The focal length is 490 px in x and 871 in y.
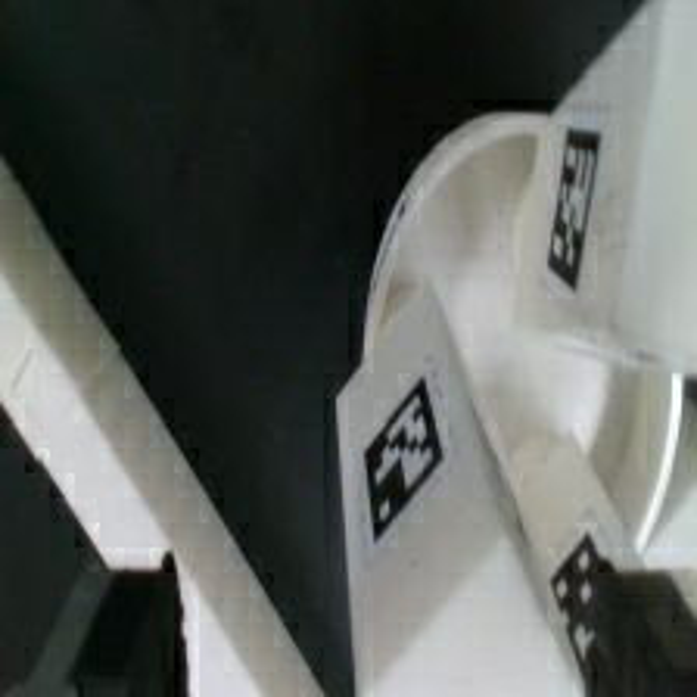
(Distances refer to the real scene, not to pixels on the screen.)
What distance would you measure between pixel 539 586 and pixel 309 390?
10.9 centimetres

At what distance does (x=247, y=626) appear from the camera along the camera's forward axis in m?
0.183

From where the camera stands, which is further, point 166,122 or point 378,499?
point 166,122

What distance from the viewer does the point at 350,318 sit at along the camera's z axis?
18.7cm

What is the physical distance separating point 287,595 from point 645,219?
0.157m

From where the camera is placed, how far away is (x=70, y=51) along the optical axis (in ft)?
0.579

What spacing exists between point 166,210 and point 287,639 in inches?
4.19

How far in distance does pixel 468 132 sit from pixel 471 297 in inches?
1.36

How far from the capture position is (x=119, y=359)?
0.188 m

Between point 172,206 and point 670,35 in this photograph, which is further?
point 172,206

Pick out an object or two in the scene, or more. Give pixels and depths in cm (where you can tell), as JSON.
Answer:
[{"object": "tagged leg", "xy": [406, 452], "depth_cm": 11.6}, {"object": "slanted band", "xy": [94, 374]}]

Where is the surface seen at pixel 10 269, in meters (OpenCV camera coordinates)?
(-0.112, -0.014, 0.161)

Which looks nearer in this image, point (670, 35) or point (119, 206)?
point (670, 35)

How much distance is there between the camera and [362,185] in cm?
18.0

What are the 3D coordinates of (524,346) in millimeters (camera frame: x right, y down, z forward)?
(61, 1, 177)

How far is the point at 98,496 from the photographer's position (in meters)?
0.166

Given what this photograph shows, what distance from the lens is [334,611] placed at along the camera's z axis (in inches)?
8.03

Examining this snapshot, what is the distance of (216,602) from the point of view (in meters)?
0.174
